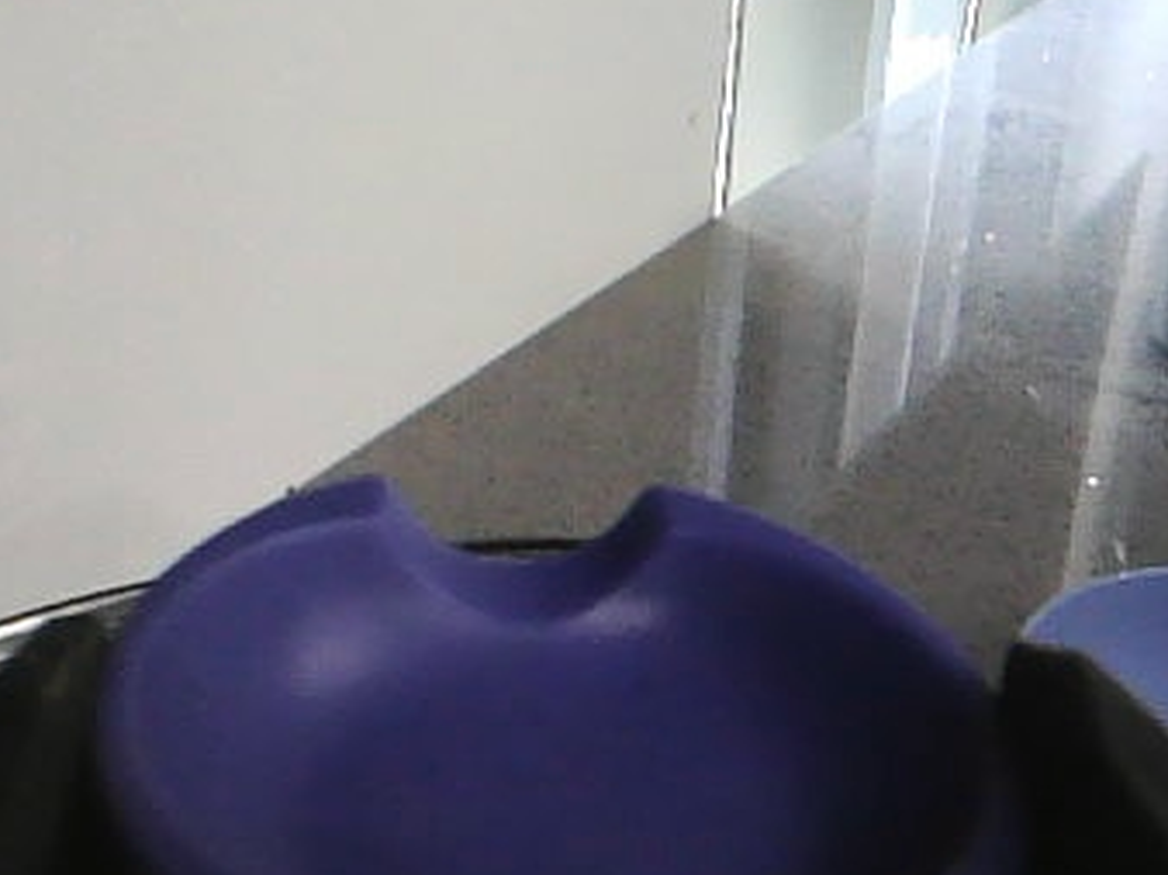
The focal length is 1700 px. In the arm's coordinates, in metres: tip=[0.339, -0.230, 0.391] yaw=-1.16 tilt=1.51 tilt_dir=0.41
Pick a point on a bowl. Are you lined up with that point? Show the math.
Bowl: at (630, 821)
Going straight down, the gripper lands at: (563, 754)
Offset right in the picture ≈ 0.004 m
Offset up in the picture ≈ -0.013 m
Picture right, in the arm's axes = (cos(yaw), sin(yaw)) = (cos(-1.16), sin(-1.16)) = (0.399, -0.917)
Picture up, in the arm's axes = (-sin(yaw), cos(yaw)) = (0.917, 0.399)
Move = offset right × picture right + offset up × picture up = 0.004 × (0.399, -0.917) + (-0.013) × (0.917, 0.399) = (-0.010, -0.009) m
Target = tip + move = (0.339, -0.230) + (-0.010, -0.009) = (0.329, -0.239) m
Distance to move = √((-0.010)² + (-0.009)²) = 0.013 m
Lined up (within 0.02 m)? 0.013 < 0.02, so yes
